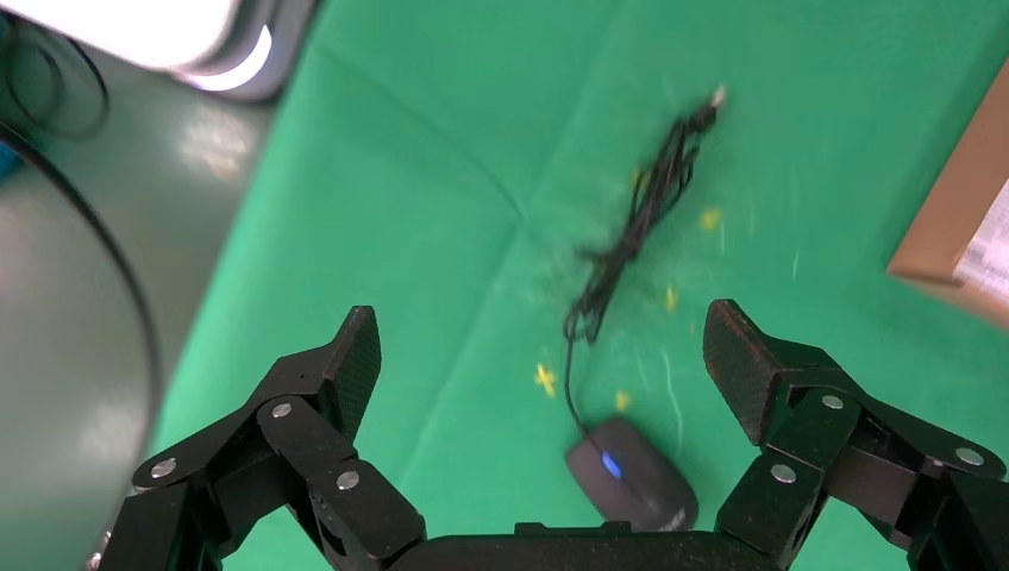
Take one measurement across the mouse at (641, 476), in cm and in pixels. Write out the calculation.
True size ≈ 5.9 cm
Edges: (601, 515), (664, 455)
Size in pixels = √((664 − 601)² + (515 − 455)²) = 87 px
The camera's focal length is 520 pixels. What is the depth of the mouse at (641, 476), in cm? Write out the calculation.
Distance = focal length × true size / size in pixels = 520 × 5.9 / 87 = 35.3 cm
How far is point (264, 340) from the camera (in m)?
0.321
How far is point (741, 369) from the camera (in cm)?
12.8
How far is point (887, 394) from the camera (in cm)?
37.3
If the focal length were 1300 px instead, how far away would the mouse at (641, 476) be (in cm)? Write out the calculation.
Distance = focal length × true size / size in pixels = 1300 × 5.9 / 87 = 88.2 cm
